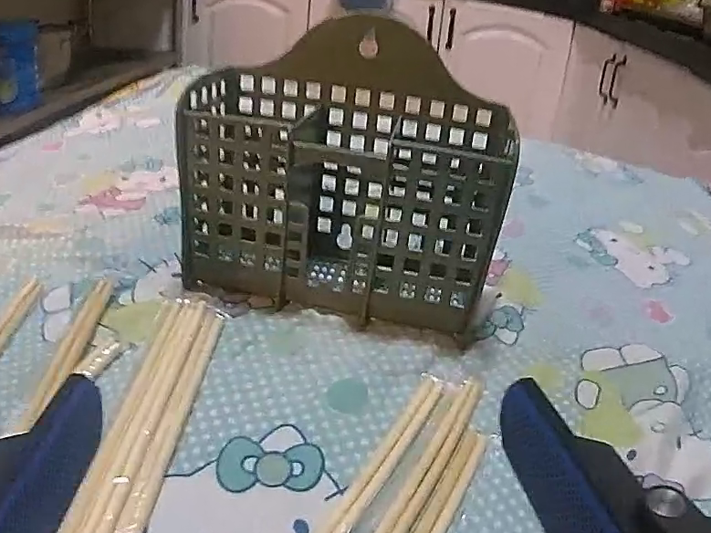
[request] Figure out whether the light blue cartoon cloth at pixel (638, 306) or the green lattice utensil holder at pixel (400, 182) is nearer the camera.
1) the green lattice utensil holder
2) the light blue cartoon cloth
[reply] 1
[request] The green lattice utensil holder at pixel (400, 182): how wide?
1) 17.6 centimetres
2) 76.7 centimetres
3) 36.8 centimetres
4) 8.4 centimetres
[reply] 1
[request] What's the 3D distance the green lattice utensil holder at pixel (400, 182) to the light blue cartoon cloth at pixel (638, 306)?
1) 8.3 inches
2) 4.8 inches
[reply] 1
